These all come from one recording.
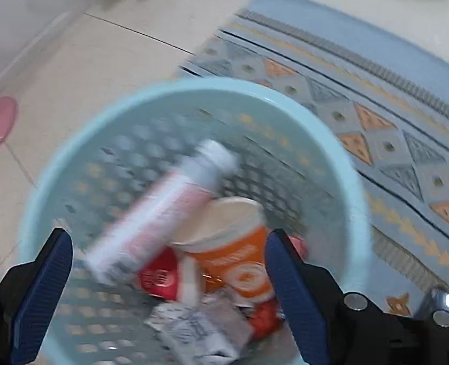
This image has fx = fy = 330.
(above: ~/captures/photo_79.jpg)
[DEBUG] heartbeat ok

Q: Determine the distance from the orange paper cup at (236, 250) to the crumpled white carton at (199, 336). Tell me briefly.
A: 8.6 centimetres
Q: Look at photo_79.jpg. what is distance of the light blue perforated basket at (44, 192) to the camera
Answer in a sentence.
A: It's roughly 25.7 centimetres from the lens.
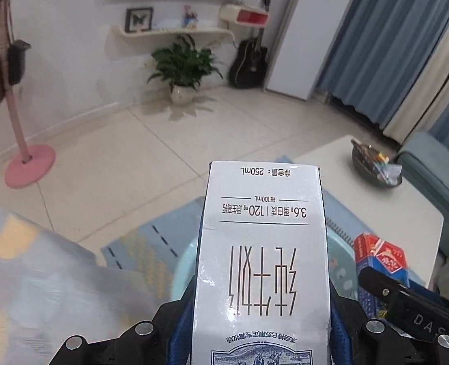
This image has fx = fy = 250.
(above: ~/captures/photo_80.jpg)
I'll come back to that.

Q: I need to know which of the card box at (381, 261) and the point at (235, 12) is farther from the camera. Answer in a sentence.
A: The farther one is the point at (235, 12).
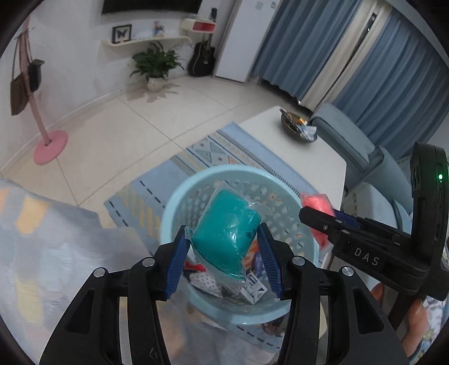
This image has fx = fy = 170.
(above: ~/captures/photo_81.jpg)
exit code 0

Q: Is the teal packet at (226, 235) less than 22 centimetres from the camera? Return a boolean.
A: true
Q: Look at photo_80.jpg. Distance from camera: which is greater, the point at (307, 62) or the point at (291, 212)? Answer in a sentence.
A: That's the point at (307, 62).
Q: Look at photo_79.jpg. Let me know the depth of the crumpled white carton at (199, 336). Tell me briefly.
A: About 23.7 centimetres.
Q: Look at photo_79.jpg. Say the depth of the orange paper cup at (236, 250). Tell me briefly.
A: 29.4 centimetres.
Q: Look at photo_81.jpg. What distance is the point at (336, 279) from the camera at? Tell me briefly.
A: Depth: 6.3 centimetres.
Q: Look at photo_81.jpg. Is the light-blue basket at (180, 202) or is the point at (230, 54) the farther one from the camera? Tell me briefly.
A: Farther: the point at (230, 54)
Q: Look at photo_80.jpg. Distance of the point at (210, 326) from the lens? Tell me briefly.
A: Depth: 8.5 centimetres.
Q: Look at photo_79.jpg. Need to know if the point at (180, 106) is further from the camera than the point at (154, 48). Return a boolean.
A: false
